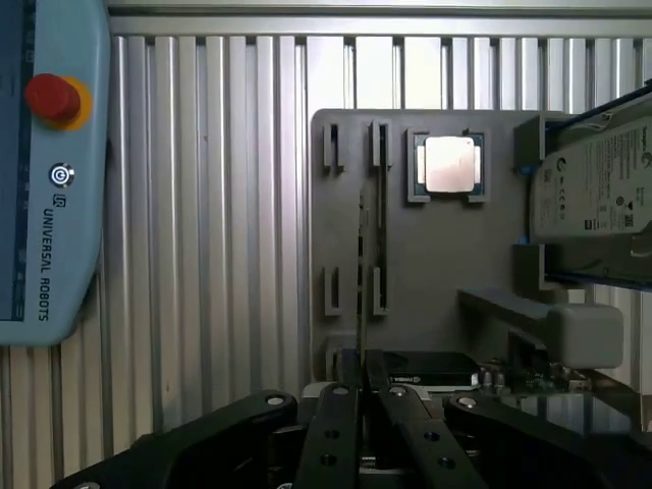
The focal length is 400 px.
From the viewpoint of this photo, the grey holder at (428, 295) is 320 mm away.
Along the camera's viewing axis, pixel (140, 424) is 320 mm out.
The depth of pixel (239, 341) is 323 mm.
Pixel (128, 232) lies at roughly 320 mm from the camera.
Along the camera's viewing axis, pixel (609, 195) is 231 mm out.
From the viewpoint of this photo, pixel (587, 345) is 183 mm away.
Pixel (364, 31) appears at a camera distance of 324 mm.
